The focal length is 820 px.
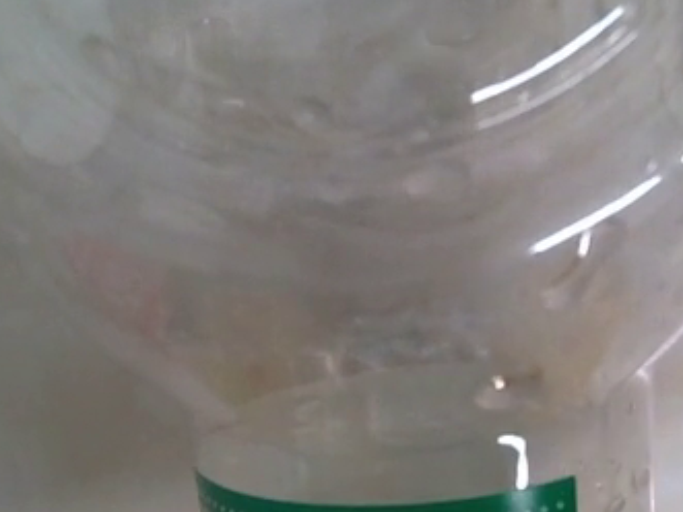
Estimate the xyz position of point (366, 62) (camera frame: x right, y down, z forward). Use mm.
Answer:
(3, -25, 107)

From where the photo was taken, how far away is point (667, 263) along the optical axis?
10.9cm

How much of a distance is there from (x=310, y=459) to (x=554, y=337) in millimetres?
59

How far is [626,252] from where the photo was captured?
0.11 meters

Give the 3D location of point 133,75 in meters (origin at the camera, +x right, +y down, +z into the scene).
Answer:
(-0.026, -0.023, 0.110)

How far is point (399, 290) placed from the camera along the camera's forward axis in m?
0.11

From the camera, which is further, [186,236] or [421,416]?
[186,236]

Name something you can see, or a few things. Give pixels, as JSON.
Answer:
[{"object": "clear bottle", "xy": [401, 201]}]

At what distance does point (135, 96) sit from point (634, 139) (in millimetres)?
65

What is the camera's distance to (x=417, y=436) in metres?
0.06

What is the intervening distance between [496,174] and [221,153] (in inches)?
1.39

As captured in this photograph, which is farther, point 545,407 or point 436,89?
point 436,89

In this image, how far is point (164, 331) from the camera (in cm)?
11.2

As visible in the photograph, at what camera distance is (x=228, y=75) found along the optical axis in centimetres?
10.8

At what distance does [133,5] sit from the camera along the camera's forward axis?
11.0 centimetres

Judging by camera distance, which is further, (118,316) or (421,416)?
(118,316)

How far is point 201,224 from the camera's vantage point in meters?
0.11

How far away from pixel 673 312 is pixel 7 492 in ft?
0.32
